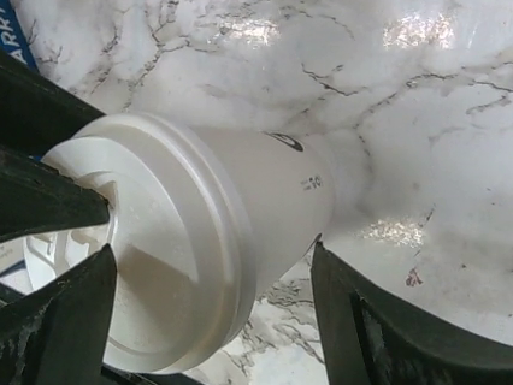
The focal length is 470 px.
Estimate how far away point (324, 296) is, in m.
0.131
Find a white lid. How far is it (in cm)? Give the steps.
Location: (182, 282)
Edge pixels: (65, 142), (206, 357)
Apparent span = sqrt((206 - 65)**2 + (357 - 142)**2) = 257 px
Real span ~ 7.8 cm
Distance from the camera = focal length * real span / apparent span = 470 * 7.8 / 257 = 14.3 cm
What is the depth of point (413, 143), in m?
0.207
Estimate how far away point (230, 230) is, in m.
0.129
